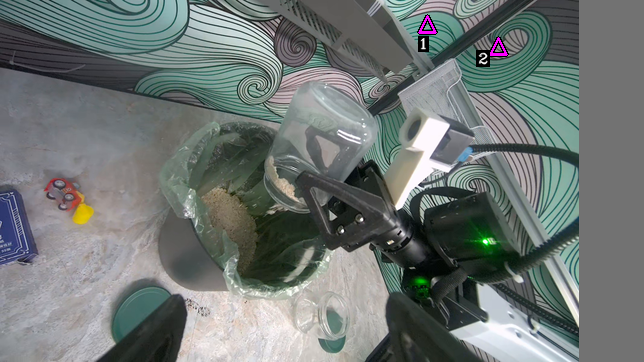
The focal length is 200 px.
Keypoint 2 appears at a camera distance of 54.5 cm.
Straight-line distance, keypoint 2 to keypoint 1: 21.5 cm.
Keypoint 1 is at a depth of 51.7 cm.
